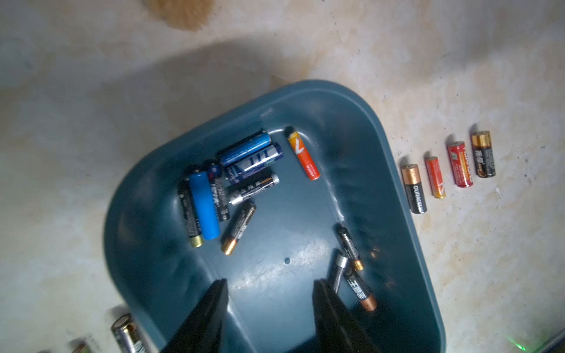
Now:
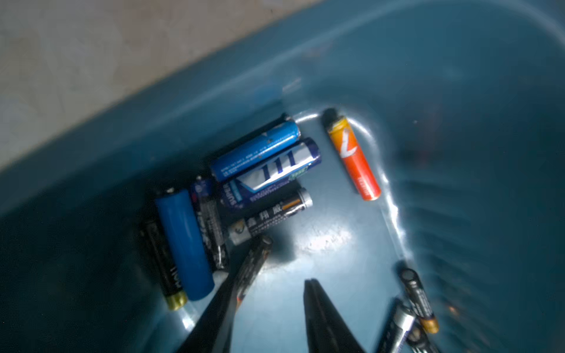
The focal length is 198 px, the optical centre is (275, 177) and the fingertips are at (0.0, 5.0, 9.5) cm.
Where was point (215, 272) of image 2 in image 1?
[221, 222]
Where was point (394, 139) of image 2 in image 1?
[325, 144]
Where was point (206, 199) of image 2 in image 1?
[218, 176]
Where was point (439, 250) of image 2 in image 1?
[356, 211]
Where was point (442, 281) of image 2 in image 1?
[363, 234]
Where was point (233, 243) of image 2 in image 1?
[232, 204]
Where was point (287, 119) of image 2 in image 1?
[264, 132]
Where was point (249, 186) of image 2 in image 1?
[242, 168]
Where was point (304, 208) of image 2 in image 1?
[274, 184]
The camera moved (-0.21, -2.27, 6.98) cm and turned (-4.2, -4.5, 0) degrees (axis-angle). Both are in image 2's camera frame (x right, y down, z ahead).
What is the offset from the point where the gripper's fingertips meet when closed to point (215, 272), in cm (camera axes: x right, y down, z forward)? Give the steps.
Same point in image 1: (221, 222)
Lens distortion: small
Corrected for the turn = (221, 222) rotated by (4.2, 4.5, 0) degrees = (238, 206)
Shift in y = 206 − 272 = -66 px
Pixels from centre = 206 − 177 = 29 px
Depth = (focal length × move down − pixels from centre × move ahead) / shift = (198 × (-2.27) − 29 × 6.98) / (-66) = (-449.46 − 202.42) / (-66) = -651.88 / (-66) = 9.9 cm
Right of the camera ≈ -3.0 cm
Down from the camera ≈ 4.5 cm
Offset = (right, down, depth) − fingertips = (-3.0, 4.5, 9.9) − (0.0, 5.0, 9.5) = (-3.0, -0.5, 0.4) cm
Is that point where the fingertips would close? maybe
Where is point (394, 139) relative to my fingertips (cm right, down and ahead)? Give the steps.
Same point in image 1: (325, 144)
Lens distortion: small
Corrected for the turn = (325, 144) rotated by (4.2, 4.5, 0) degrees = (343, 128)
Shift in x = 343 − 394 = -51 px
Pixels from centre = 343 − 275 = 68 px
Depth = (focal length × move right − pixels from centre × move ahead) / shift = (198 × (-0.21) − 68 × 6.98) / (-51) = (-41.58 − 474.64) / (-51) = -516.22 / (-51) = 10.1 cm
Right of the camera = (x − centre x) × depth / focal length = (394 − 275) × 10.1 / 198 = 6.1 cm
Down from the camera = (y − centre y) × depth / focal length = (139 − 177) × 10.1 / 198 = -1.9 cm
Offset = (right, down, depth) − fingertips = (6.1, -1.9, 10.1) − (0.0, 5.0, 9.5) = (6.1, -6.9, 0.6) cm
Is that point where the fingertips would close? no
